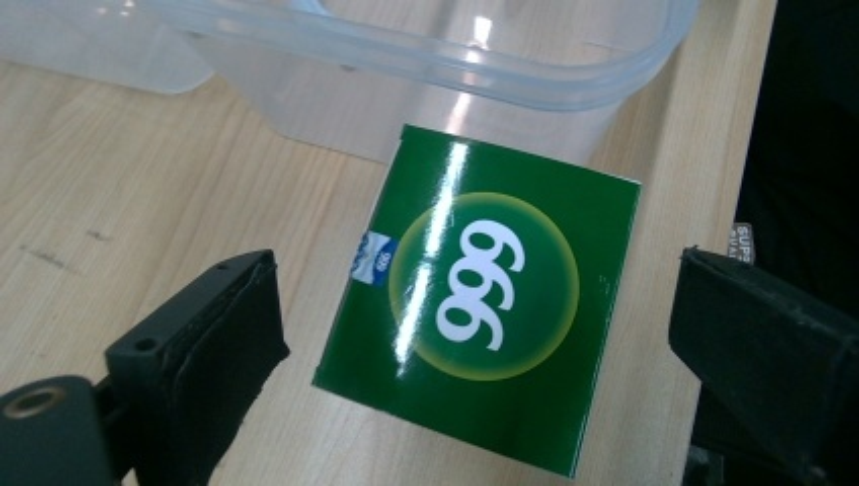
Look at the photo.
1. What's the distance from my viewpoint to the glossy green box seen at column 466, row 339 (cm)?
12
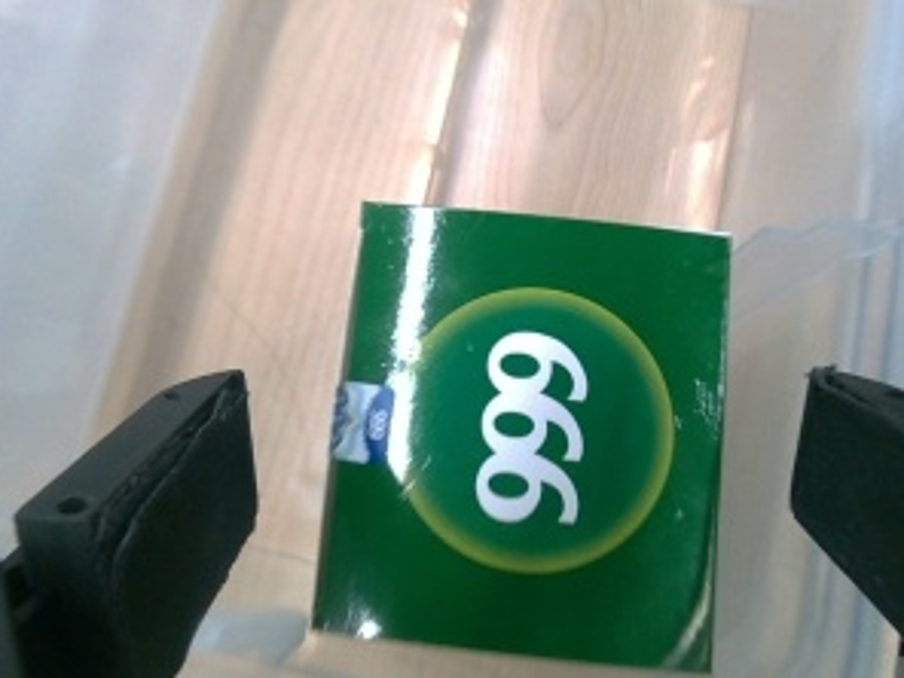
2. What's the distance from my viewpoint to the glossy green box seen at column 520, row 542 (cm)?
12
